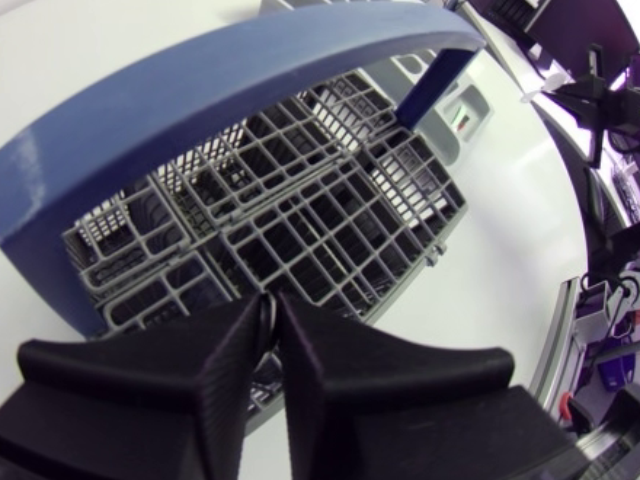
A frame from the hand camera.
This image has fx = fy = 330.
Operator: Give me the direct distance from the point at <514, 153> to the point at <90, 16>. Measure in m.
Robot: Roughly 0.732m.
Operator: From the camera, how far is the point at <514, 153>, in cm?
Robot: Roughly 54.0cm.
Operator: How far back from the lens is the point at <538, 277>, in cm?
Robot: Roughly 43.3cm.
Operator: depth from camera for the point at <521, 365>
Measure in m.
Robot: Roughly 0.354m.
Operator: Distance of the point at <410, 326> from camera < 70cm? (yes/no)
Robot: Yes.
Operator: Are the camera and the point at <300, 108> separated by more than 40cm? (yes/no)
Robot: No.
